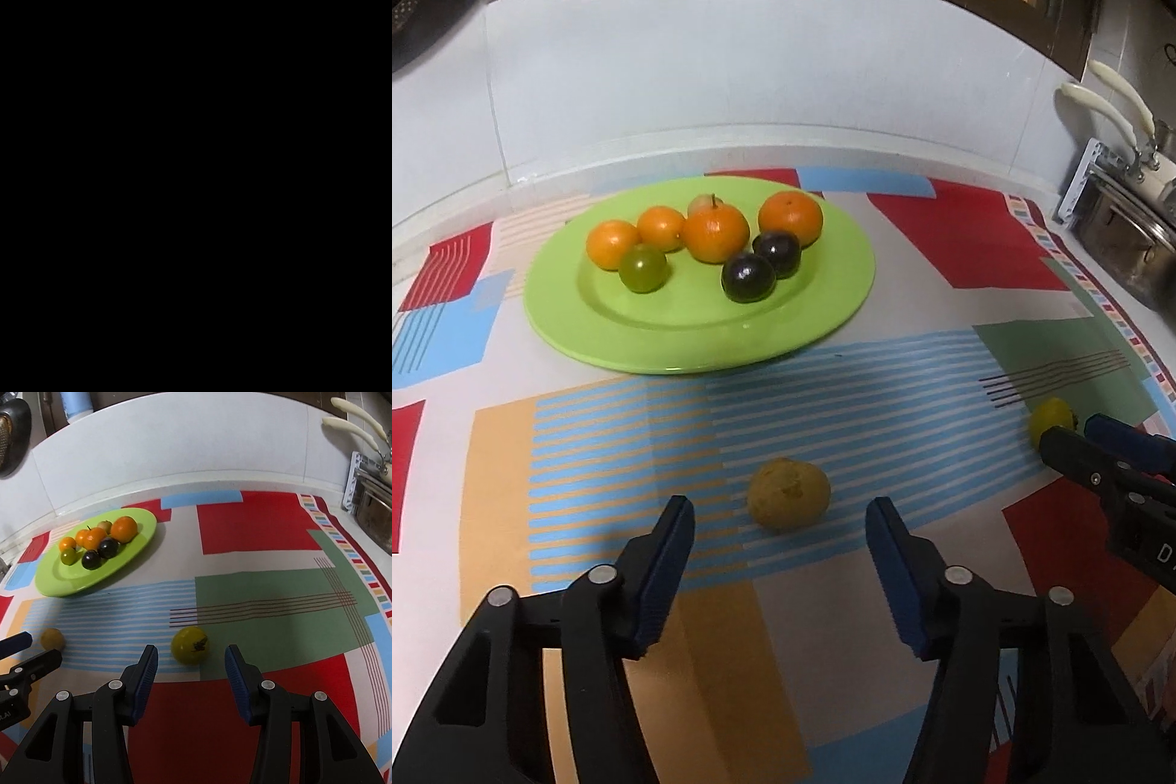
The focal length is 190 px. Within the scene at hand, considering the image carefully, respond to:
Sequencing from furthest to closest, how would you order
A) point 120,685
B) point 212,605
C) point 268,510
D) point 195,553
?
point 268,510
point 195,553
point 212,605
point 120,685

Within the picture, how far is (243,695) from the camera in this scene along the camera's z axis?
0.238ft

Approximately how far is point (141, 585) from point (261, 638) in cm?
13.6

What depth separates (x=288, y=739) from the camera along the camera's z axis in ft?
0.13

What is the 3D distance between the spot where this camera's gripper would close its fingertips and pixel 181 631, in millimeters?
16

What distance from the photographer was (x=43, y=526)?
337mm

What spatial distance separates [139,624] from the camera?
166 millimetres

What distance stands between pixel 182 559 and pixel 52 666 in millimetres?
184

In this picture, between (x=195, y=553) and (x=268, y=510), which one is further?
(x=268, y=510)

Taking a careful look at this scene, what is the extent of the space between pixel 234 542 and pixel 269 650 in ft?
0.50

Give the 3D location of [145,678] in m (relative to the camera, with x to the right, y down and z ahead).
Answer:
(-0.025, 0.045, 0.083)

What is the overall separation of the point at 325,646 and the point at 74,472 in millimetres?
502

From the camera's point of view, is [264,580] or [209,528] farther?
[209,528]

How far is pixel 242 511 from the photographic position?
0.968ft

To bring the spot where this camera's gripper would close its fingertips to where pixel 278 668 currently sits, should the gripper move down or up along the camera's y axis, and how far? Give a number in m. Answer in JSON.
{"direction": "down", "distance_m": 0.018}

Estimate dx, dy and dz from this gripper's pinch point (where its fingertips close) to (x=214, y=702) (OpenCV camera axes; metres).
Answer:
(0.016, 0.038, -0.012)

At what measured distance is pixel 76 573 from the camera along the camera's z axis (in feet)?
0.74

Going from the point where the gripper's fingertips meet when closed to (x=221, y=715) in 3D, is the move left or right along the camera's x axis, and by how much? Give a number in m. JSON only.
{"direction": "right", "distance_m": 0.021}

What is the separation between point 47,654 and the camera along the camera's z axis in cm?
11.1

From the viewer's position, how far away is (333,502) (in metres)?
0.33

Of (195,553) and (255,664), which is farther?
(195,553)

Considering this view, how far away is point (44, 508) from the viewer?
31.7 centimetres

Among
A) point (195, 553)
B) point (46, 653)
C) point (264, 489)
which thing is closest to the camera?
point (46, 653)

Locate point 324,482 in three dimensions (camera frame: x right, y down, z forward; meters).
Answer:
(0.307, -0.258, 0.309)

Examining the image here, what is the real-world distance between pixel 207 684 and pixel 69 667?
0.13m

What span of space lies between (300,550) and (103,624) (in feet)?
0.85

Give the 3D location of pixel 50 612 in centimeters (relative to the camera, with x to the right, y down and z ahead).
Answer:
(-19.0, 2.9, 18.7)
